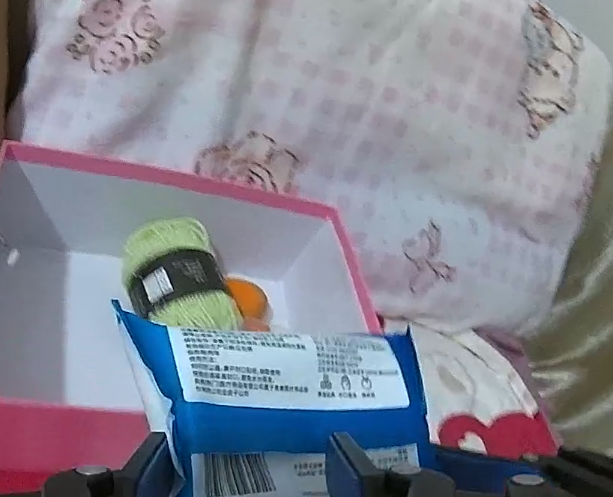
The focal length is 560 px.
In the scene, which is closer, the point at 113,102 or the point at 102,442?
the point at 102,442

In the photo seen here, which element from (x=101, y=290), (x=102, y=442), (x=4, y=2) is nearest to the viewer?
(x=102, y=442)

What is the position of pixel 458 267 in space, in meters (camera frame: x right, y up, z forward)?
(0.162, -0.018, 0.583)

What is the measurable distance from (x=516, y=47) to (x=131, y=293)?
43.2cm

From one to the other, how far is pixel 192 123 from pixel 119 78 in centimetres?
7.1

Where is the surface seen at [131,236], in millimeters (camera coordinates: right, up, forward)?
(-147, 12, 459)

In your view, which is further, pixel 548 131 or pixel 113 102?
pixel 548 131

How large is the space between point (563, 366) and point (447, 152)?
62.5cm

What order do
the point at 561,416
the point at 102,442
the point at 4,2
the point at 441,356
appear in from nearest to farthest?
the point at 102,442, the point at 4,2, the point at 441,356, the point at 561,416

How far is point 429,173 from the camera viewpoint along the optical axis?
54.2 cm

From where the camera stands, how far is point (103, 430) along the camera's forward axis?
0.28 metres

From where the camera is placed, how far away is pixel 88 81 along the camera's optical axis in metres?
0.40

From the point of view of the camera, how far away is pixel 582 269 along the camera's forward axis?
92.0 cm

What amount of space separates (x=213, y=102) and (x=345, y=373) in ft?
1.03

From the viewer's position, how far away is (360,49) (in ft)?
1.49

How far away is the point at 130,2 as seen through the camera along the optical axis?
370 millimetres

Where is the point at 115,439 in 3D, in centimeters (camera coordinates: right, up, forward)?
(-11.0, -10.9, 29.6)

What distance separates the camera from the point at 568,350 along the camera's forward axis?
95.7cm

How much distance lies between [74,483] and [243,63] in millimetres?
388

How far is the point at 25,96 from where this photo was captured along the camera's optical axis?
0.40m

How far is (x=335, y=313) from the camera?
0.47 m

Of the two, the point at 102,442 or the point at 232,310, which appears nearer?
the point at 102,442

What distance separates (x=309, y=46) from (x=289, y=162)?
0.10 m
